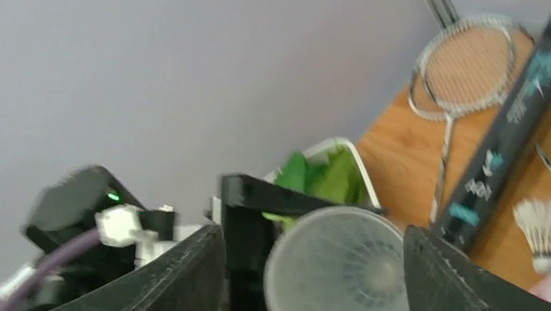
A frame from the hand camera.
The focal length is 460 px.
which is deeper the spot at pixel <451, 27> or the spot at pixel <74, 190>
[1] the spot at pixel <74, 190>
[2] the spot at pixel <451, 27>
[2]
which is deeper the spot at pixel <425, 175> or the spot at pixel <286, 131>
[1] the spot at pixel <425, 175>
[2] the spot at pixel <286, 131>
[2]
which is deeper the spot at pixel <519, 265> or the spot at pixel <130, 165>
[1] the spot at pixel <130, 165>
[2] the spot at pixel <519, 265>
[1]
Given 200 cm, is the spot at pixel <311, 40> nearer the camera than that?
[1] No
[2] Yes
[2]
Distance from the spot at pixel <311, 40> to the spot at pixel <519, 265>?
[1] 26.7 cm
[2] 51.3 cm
[2]
